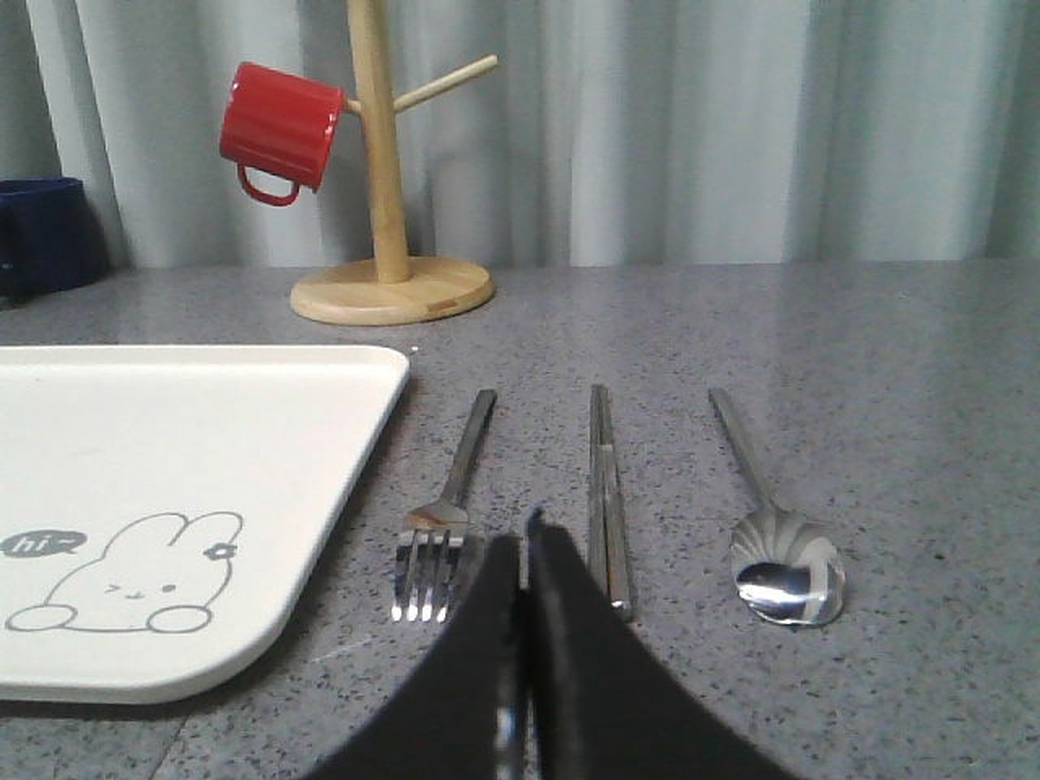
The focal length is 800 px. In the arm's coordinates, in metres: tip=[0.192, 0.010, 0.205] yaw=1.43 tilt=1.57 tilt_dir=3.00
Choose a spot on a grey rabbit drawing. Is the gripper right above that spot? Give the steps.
Grey rabbit drawing: at (156, 577)
Where the gripper would land: below the picture
Error right in the picture: about -0.136 m
Error up in the picture: about 0.141 m
Picture right, in the arm's axes = (cos(yaw), sin(yaw)) = (cos(1.43), sin(1.43)) = (0.140, 0.990)
Picture up, in the arm's axes = (-sin(yaw), cos(yaw)) = (-0.990, 0.140)
Move = error right * picture right + error up * picture up = -0.136 * (0.140, 0.990) + 0.141 * (-0.990, 0.140) = (-0.159, -0.115) m
Goal = tip + move = (0.192, 0.010) + (-0.159, -0.115) = (0.033, -0.105) m
Distance to move = sqrt((-0.159)^2 + (-0.115)^2) = 0.196 m
Lined up (within 0.02 m)? 0.196 >= 0.02, so no
